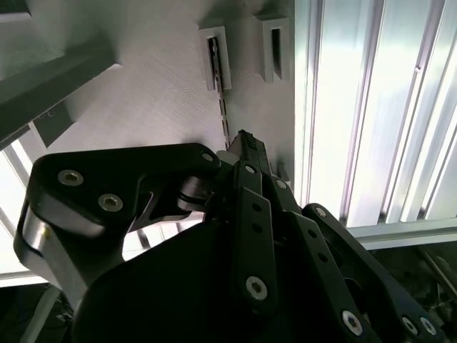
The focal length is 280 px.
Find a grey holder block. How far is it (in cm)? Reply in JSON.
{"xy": [273, 28], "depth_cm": 15.6}
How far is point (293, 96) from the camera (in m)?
0.202
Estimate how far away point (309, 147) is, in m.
0.230
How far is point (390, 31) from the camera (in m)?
0.186
